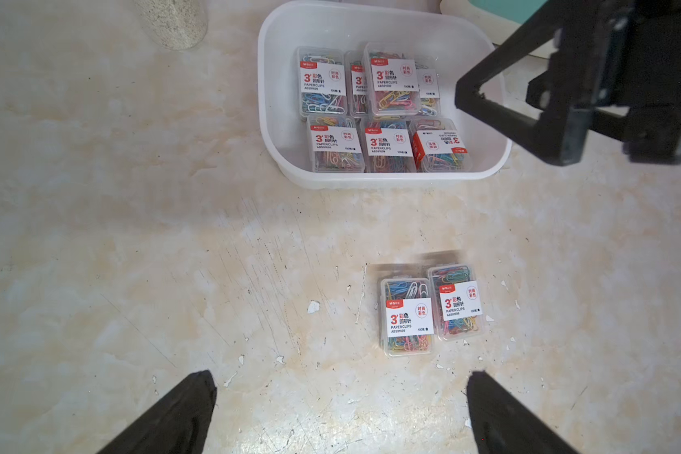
(1) my fingertips and the white storage box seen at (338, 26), less than 200 mm apart?
Solution: No
